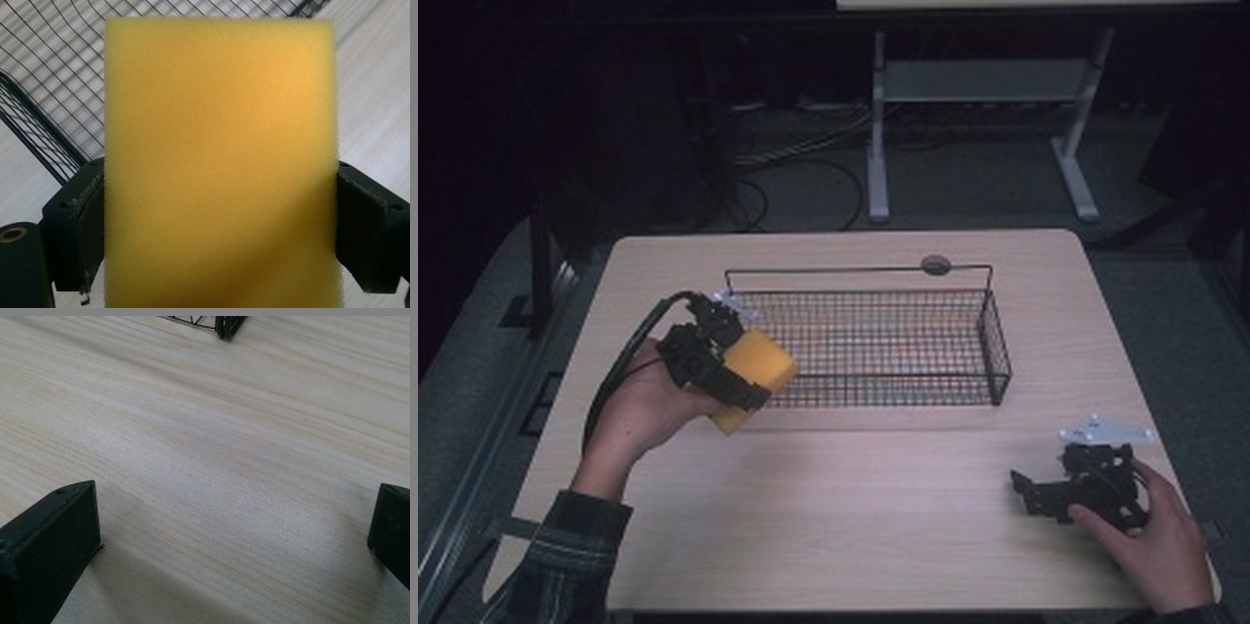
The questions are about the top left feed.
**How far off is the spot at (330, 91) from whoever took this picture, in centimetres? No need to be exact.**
8cm

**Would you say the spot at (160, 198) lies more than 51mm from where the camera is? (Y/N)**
Y

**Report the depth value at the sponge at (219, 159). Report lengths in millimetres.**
77mm

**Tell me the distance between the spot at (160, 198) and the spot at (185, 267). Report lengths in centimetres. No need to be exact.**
2cm

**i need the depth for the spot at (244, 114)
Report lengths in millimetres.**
77mm

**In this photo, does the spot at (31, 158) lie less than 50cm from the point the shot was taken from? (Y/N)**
Y

